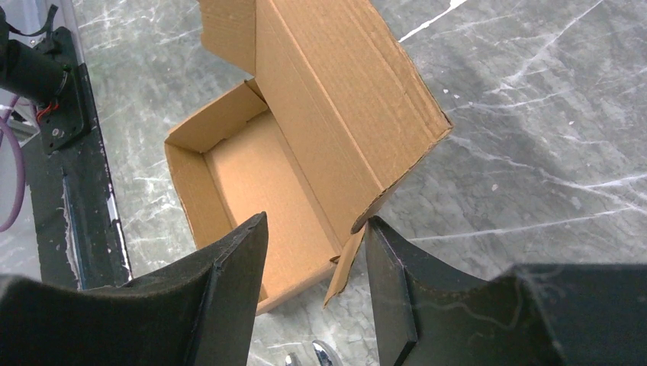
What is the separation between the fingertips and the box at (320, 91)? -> Distance is 7.4 centimetres.
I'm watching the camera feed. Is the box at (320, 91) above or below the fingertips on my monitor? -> In the picture, the box at (320, 91) is above the fingertips.
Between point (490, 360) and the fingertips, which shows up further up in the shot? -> In the shot, the fingertips appear further up.
